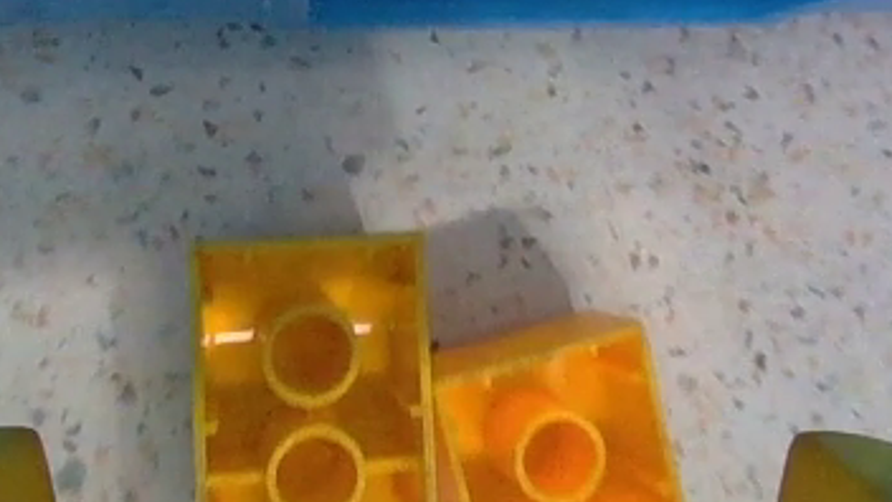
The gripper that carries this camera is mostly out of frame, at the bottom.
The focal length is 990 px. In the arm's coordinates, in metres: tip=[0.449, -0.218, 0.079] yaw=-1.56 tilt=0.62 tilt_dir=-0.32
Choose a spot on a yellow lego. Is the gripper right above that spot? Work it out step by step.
Yellow lego: at (310, 328)
Spot straight below the gripper: (345, 409)
Error right in the picture: about -0.005 m
Error up in the picture: about 0.011 m
Picture right, in the arm's axes = (cos(yaw), sin(yaw)) = (cos(-1.56), sin(-1.56)) = (0.011, -1.000)
Picture up, in the arm's axes = (-sin(yaw), cos(yaw)) = (1.000, 0.011)
Move = error right * picture right + error up * picture up = -0.005 * (0.011, -1.000) + 0.011 * (1.000, 0.011) = (0.011, 0.005) m
New position = tip + move = (0.449, -0.218) + (0.011, 0.005) = (0.460, -0.213) m
Distance to move = sqrt(0.011^2 + 0.005^2) = 0.012 m
Lined up (within 0.02 m)? 0.012 < 0.02, so yes
